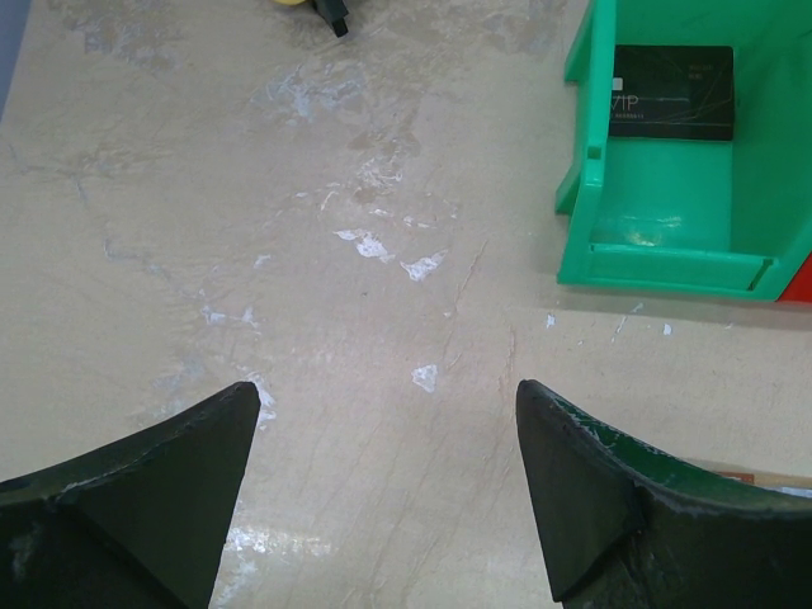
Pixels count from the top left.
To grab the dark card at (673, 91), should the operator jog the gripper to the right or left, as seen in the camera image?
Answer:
right
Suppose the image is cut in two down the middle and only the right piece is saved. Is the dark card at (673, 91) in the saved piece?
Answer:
yes
